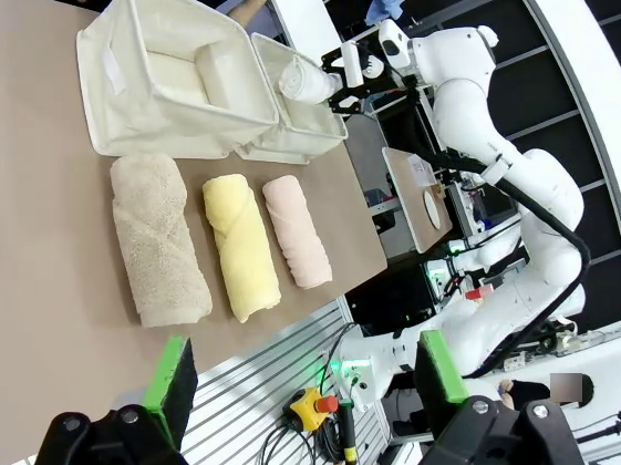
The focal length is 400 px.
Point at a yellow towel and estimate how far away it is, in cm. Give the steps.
Location: (230, 206)
Edges: (223, 177), (259, 309)
Size in the image = sqrt((259 - 223)^2 + (309 - 177)^2) = 137 px
Actual size ≈ 20.4 cm
Distance = focal length * actual size / size in the image = 400 * 20.4 / 137 = 59.6 cm
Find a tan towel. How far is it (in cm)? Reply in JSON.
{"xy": [169, 287], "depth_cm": 42.2}
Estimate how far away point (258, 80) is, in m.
0.655
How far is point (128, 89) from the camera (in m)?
0.435
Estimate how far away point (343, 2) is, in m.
2.642
